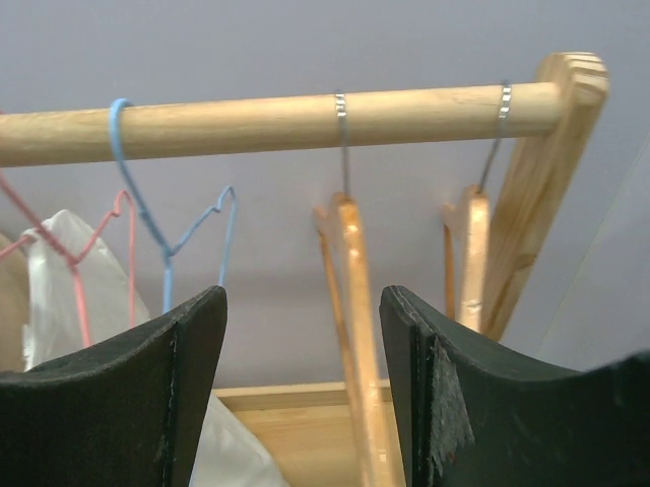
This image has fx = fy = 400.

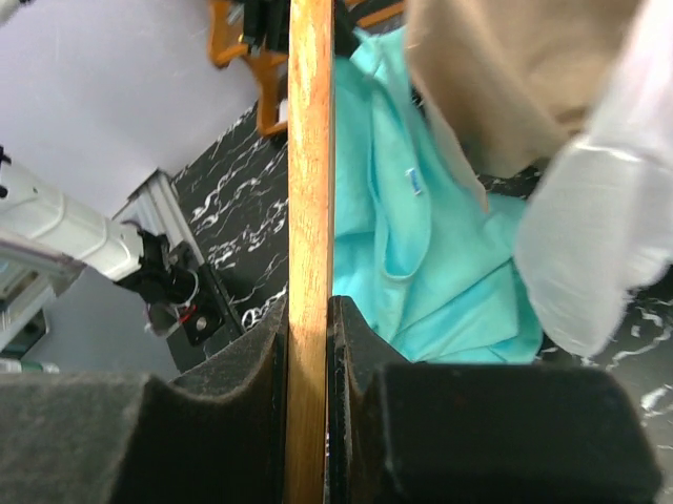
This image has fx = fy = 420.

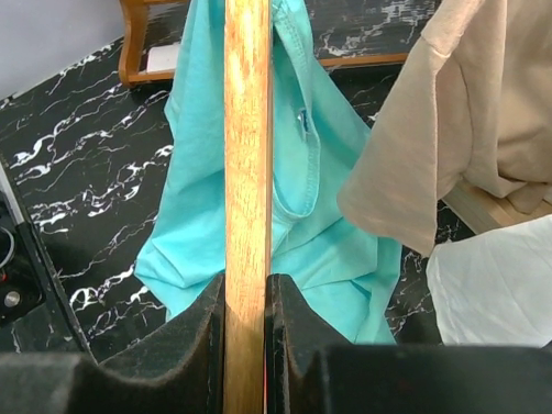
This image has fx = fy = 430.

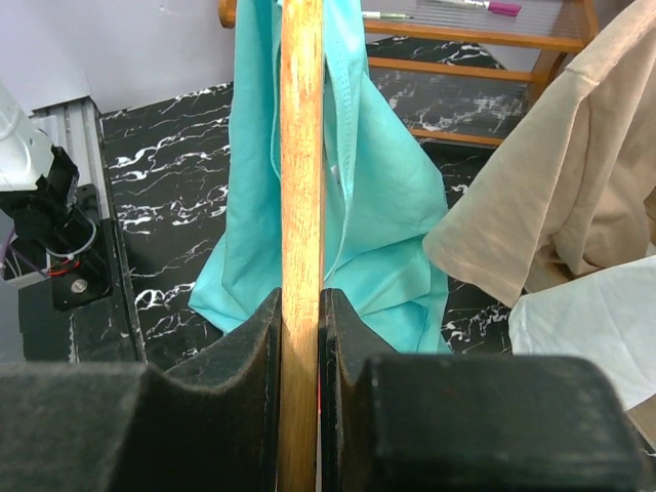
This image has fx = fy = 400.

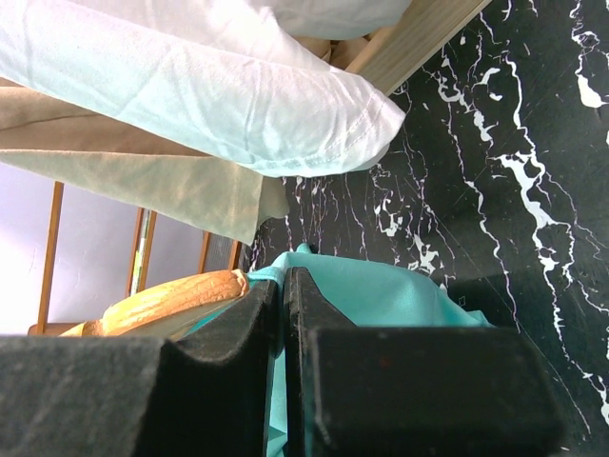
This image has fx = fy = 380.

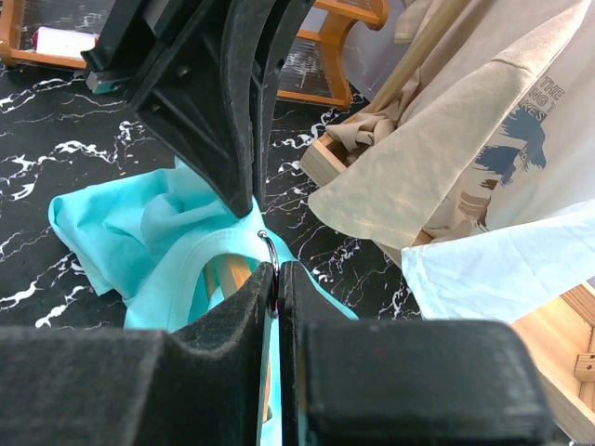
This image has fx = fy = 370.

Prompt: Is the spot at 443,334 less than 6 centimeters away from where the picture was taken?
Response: Yes.

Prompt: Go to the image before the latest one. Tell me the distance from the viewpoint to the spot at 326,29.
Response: I'd estimate 23.9 centimeters.

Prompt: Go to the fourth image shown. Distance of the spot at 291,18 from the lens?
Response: The depth is 10.1 centimeters.

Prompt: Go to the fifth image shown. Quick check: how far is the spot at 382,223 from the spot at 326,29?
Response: ~19.3 centimeters

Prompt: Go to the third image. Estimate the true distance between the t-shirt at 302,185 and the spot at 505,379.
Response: About 37.7 centimeters.

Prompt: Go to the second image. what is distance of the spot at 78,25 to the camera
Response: 62.7 centimeters, roughly.

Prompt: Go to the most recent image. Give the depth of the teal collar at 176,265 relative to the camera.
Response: 23.8 centimeters.

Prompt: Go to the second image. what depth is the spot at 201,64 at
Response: It's 75.3 centimeters away.

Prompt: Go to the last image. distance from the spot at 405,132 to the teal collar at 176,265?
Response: Close to 19.7 centimeters.

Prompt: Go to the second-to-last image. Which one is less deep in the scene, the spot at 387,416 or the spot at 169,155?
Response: That would be the spot at 387,416.

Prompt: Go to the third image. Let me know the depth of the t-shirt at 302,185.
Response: Looks like 40.8 centimeters.

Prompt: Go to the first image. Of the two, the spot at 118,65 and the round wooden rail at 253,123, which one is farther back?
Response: The spot at 118,65 lies farther out.

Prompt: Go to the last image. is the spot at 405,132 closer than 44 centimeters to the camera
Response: Yes.

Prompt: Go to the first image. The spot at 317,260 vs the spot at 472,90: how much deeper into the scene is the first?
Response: My estimate is 34.6 centimeters.

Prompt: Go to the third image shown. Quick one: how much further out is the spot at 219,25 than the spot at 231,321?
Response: Just about 21.6 centimeters.

